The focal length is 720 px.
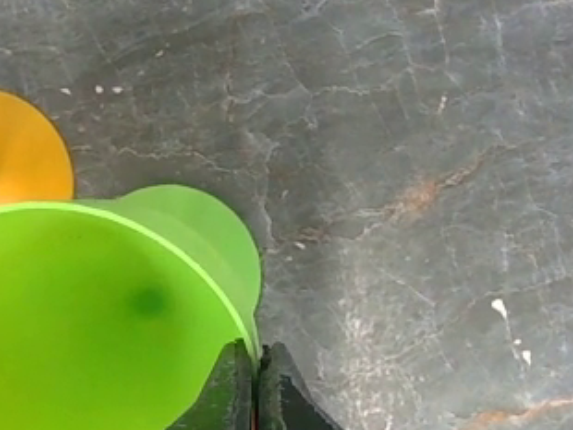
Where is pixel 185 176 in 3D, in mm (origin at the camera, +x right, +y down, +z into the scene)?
(-41, -15, 295)

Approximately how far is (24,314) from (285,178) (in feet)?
0.490

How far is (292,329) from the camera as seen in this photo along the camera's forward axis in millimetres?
300

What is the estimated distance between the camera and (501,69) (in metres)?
0.289

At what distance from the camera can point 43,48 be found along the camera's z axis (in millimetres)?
292

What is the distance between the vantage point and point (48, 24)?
0.957ft

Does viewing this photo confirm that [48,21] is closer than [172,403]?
No

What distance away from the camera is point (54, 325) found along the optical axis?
0.567 ft

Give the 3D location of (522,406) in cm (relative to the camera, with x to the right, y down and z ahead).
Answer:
(9.9, 8.1, 30.0)

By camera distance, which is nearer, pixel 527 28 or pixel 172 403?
pixel 172 403

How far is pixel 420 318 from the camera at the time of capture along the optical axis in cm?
29.8

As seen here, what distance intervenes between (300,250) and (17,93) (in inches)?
5.16

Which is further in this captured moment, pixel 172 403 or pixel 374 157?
pixel 374 157

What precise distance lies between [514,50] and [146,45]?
0.144 meters

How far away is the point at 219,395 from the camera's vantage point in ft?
0.364

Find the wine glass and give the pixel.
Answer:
(36, 340)

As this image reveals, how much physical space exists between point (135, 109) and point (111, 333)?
5.07 inches

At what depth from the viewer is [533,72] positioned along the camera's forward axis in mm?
289
